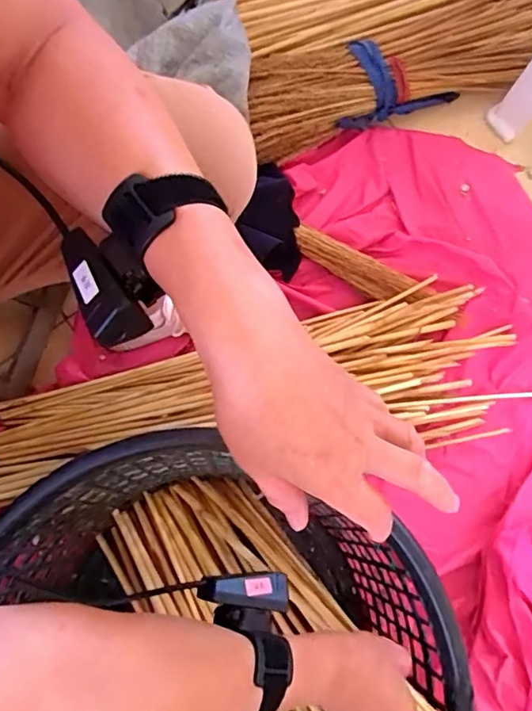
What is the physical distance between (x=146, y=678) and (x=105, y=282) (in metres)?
0.228

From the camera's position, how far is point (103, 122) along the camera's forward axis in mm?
285

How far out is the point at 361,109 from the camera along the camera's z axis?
0.787m

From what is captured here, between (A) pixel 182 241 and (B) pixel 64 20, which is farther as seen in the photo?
(B) pixel 64 20

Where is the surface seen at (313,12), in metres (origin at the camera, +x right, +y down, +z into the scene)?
(0.084, -0.598, 0.875)

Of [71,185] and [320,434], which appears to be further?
[71,185]

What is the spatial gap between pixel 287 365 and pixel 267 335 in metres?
0.018

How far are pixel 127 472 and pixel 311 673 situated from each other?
0.271 meters

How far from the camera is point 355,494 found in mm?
274

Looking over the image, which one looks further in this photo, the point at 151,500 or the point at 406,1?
the point at 406,1

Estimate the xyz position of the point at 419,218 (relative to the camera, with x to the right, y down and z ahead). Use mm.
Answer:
(244, -218, 800)

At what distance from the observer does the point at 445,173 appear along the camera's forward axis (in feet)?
2.637

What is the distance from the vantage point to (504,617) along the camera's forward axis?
0.639 meters

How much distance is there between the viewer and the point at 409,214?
31.52 inches

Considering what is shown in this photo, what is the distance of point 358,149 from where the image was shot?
0.817m

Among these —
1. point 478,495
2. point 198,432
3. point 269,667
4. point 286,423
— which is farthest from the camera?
point 478,495

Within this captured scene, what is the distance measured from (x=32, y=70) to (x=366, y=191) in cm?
60.4

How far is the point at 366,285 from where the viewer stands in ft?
2.425

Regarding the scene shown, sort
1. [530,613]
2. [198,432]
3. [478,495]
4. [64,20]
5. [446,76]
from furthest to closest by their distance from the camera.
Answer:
1. [446,76]
2. [478,495]
3. [530,613]
4. [198,432]
5. [64,20]

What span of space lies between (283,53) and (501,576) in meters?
0.815

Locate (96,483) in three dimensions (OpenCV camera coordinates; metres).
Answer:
(-0.175, 0.133, 0.559)

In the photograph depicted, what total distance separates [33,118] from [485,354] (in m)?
0.655

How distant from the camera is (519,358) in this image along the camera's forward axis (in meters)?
0.726
